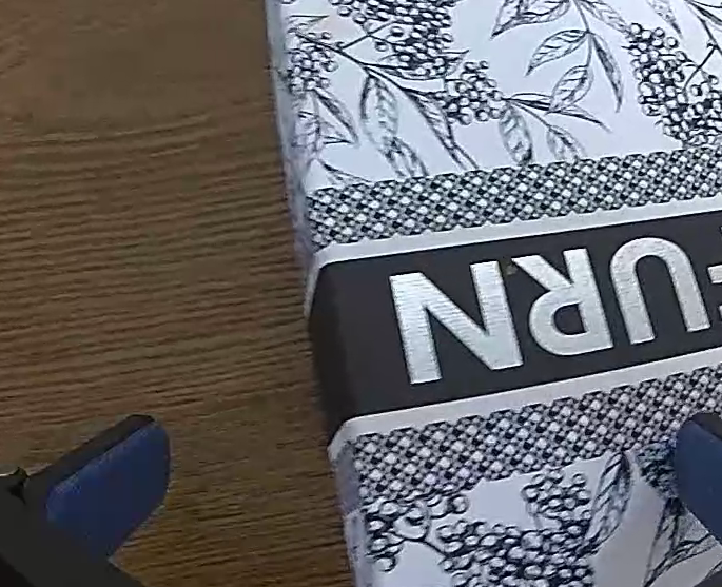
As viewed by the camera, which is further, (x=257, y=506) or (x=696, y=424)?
(x=257, y=506)

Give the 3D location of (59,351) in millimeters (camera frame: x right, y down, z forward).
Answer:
(-79, 16, 196)

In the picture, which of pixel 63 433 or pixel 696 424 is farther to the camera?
pixel 63 433

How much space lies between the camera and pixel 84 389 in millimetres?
194

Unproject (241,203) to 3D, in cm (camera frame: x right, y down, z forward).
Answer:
(-3.3, -2.4, 21.5)

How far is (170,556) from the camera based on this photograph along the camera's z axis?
18.1 cm

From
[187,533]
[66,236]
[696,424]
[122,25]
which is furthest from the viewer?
[122,25]

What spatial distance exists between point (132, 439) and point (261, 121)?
124 mm

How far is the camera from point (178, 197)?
0.214 meters

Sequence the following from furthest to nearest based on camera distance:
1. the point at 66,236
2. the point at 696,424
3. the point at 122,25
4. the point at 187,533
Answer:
the point at 122,25 → the point at 66,236 → the point at 187,533 → the point at 696,424

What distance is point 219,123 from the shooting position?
0.733ft

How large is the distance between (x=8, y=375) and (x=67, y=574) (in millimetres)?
135

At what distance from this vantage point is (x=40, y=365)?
195 millimetres

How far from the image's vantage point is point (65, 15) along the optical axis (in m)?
0.234

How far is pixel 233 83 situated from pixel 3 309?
0.310 ft

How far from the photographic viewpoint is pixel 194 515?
0.185 metres

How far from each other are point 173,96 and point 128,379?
86mm

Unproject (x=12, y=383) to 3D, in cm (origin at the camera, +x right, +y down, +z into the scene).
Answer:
(-9.2, 2.5, 19.2)

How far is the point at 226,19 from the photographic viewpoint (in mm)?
237

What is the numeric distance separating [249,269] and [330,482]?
60 mm

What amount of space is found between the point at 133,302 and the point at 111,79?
73mm

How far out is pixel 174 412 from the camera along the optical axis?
19.4 cm
